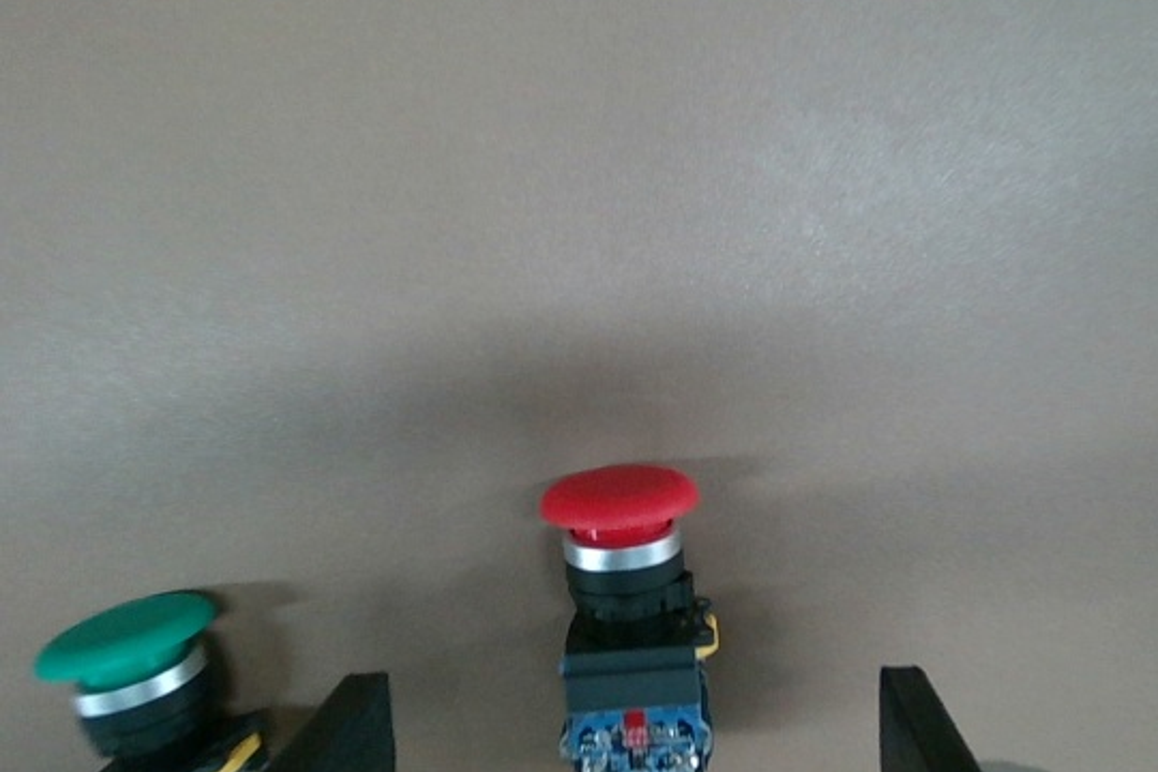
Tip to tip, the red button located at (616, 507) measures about 37 millimeters.
